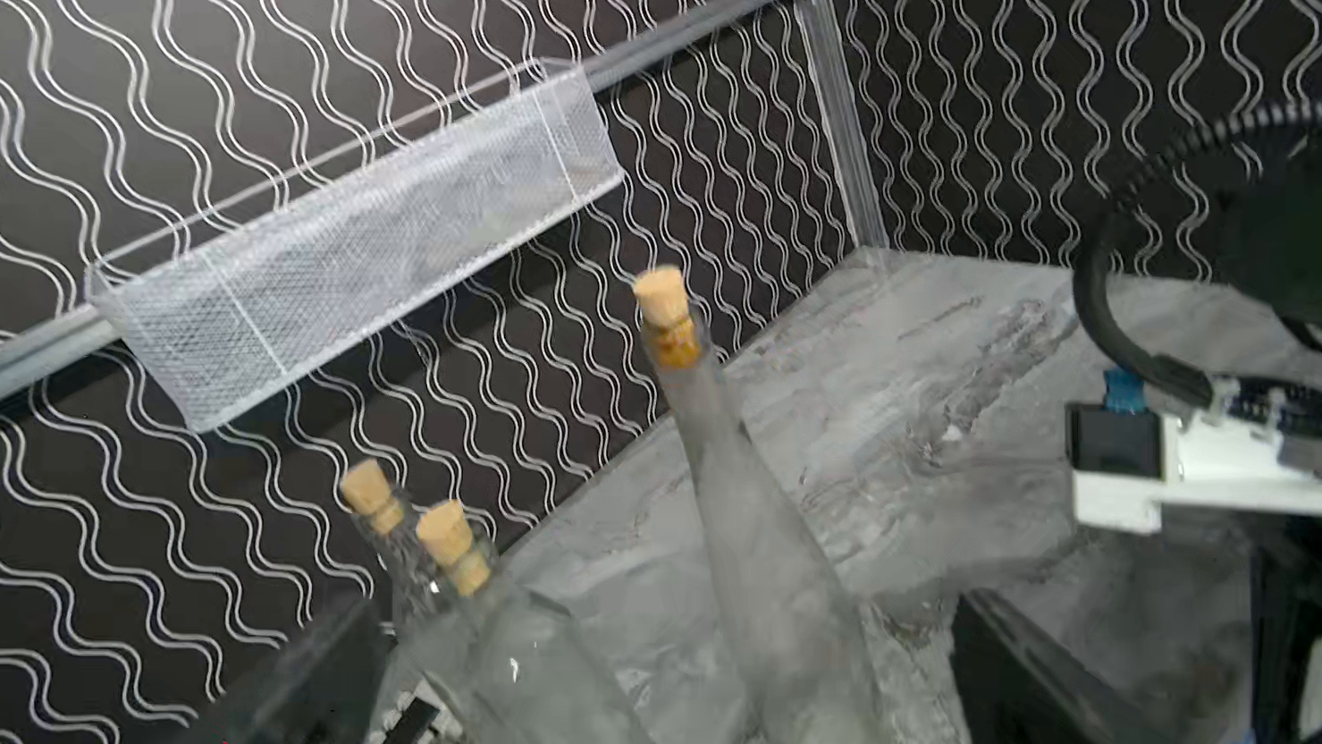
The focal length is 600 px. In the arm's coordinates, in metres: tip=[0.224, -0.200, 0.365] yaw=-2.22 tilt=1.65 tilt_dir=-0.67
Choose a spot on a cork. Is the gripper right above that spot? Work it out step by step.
Cork: at (366, 489)
Where the gripper would land: below the image
Error right in the image ≈ -0.211 m
Error up in the image ≈ 0.204 m
Image right, in the arm's axes = (cos(yaw), sin(yaw)) = (cos(-2.22), sin(-2.22)) = (-0.605, -0.797)
Image up, in the arm's axes = (-sin(yaw), cos(yaw)) = (0.797, -0.605)
Move = error right × image right + error up × image up = -0.211 × (-0.605, -0.797) + 0.204 × (0.797, -0.605) = (0.290, 0.045) m
New position = tip + move = (0.224, -0.200) + (0.290, 0.045) = (0.514, -0.155) m
Distance to move = √(0.290² + 0.045²) = 0.293 m
Lined up (within 0.02 m)? 0.293 ≥ 0.02, so no
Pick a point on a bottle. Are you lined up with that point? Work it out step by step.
Bottle: at (544, 687)
Where the gripper would land: below the image
Error right in the image ≈ -0.131 m
Error up in the image ≈ 0.141 m
Image right, in the arm's axes = (cos(yaw), sin(yaw)) = (cos(-2.22), sin(-2.22)) = (-0.605, -0.797)
Image up, in the arm's axes = (-sin(yaw), cos(yaw)) = (0.797, -0.605)
Move = error right × image right + error up × image up = -0.131 × (-0.605, -0.797) + 0.141 × (0.797, -0.605) = (0.192, 0.019) m
New position = tip + move = (0.224, -0.200) + (0.192, 0.019) = (0.416, -0.181) m
Distance to move = √(0.192² + 0.019²) = 0.193 m
Lined up (within 0.02 m)? 0.193 ≥ 0.02, so no
